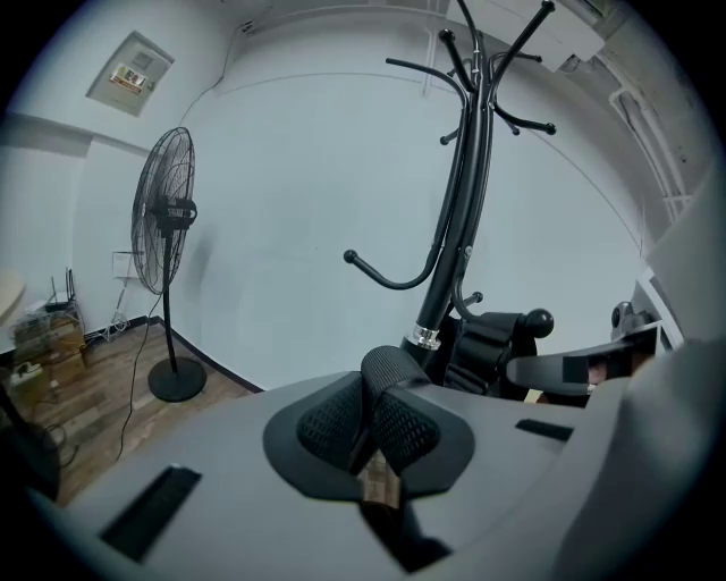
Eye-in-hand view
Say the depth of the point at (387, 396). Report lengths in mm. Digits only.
82
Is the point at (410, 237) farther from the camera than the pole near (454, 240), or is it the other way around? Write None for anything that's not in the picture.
point at (410, 237)
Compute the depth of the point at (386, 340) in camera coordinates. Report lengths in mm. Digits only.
838
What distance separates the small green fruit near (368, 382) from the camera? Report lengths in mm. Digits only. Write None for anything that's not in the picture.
None
